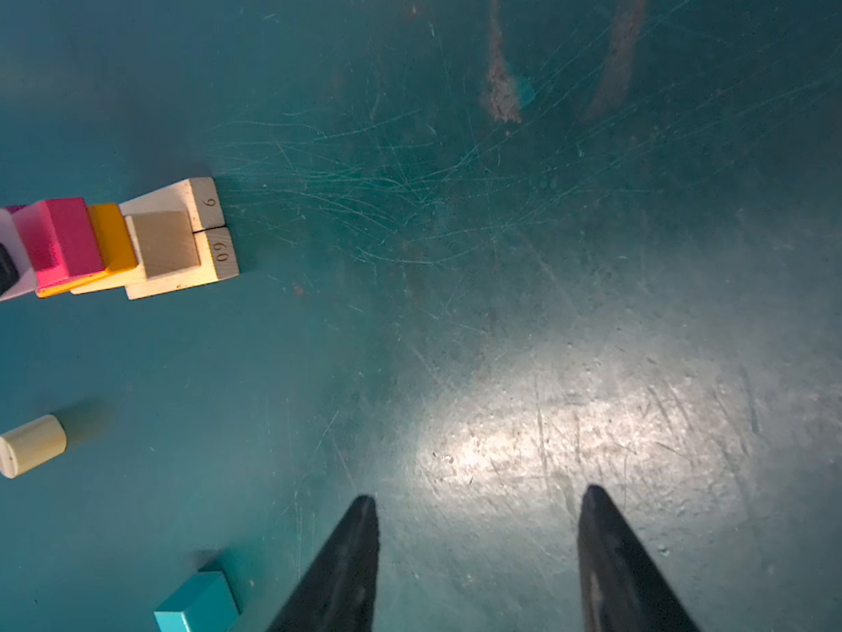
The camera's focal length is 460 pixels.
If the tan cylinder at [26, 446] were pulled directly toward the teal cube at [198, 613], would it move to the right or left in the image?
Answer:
right
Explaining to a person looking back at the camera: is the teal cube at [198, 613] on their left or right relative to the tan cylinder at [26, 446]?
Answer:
left
